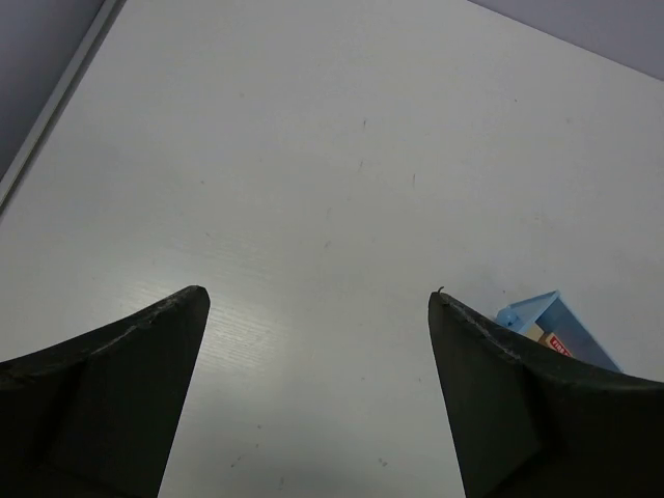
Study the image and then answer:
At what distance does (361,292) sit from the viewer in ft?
1.35

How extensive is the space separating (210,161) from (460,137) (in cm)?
29.7

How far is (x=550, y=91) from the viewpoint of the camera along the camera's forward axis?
55.6 cm

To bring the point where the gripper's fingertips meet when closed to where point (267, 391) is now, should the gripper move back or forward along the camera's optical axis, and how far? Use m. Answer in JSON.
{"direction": "forward", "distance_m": 0.216}

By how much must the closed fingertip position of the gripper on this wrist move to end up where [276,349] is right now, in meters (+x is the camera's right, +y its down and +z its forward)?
(-0.045, 0.073, 0.229)

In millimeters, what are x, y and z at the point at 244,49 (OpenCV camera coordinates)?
(-101, -234, 465)

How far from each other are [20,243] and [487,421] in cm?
41.0

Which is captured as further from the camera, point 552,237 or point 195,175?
point 552,237

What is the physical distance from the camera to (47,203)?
37.0 cm

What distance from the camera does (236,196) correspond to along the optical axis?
41.1 centimetres

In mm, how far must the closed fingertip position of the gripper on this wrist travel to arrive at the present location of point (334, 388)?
255

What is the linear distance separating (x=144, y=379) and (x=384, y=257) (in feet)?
1.12

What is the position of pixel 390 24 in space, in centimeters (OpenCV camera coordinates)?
(7.6, -29.7, 52.6)

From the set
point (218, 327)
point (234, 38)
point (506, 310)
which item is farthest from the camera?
point (234, 38)

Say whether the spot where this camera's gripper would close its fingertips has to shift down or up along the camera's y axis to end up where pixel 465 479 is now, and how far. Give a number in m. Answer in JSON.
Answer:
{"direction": "down", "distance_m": 0.044}

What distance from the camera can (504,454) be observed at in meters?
0.08

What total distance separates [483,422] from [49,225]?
40.3cm

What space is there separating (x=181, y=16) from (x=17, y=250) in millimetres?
306

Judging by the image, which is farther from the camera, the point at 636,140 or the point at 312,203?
the point at 636,140

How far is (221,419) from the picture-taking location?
1.153 ft

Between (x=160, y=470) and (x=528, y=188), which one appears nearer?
(x=160, y=470)

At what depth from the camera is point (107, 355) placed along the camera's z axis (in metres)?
0.09

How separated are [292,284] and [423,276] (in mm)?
141

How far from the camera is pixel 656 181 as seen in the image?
55.2cm

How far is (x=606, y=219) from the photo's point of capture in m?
0.51

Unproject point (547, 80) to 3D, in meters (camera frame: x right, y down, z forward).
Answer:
(0.299, -0.240, 0.561)

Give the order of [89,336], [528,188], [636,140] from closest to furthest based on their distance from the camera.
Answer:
[89,336]
[528,188]
[636,140]
